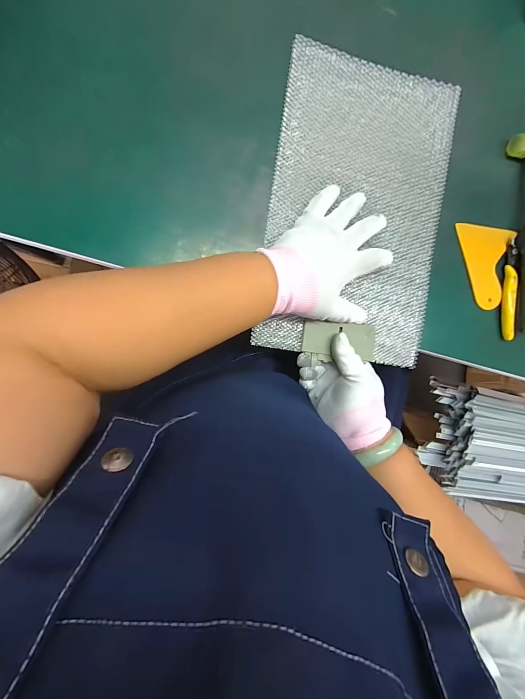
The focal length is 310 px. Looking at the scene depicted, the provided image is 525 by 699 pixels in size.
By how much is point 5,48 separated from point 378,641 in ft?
1.757

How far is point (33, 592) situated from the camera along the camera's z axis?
108mm

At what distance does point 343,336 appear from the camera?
33.5cm

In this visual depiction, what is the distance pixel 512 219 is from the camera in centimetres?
38.9

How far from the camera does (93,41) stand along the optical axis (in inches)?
12.52

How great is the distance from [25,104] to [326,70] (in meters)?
0.310

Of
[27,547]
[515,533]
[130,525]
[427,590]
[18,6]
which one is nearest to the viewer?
[27,547]

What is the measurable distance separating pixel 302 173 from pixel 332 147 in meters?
0.047

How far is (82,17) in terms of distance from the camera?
1.027ft

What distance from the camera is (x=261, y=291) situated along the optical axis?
263 mm

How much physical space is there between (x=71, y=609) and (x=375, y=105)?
482 millimetres

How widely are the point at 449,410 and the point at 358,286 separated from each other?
378mm

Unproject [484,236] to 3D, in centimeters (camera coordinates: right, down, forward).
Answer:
(27.3, -13.9, 37.5)

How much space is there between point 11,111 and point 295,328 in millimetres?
350

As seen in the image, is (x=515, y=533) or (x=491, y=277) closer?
(x=491, y=277)

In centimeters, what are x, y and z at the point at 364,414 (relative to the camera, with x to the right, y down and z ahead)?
(10.6, 6.8, 31.9)

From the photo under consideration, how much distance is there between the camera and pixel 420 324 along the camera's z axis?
0.358 metres

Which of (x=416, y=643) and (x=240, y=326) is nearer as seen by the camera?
(x=416, y=643)

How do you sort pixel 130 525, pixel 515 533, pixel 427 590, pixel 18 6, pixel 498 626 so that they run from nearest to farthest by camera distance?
pixel 130 525 → pixel 427 590 → pixel 498 626 → pixel 18 6 → pixel 515 533

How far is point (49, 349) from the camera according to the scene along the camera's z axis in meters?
0.181

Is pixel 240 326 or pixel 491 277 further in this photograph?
pixel 491 277

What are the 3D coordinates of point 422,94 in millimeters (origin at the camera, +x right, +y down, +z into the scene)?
(185, -295, 352)

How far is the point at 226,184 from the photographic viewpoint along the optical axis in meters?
0.337
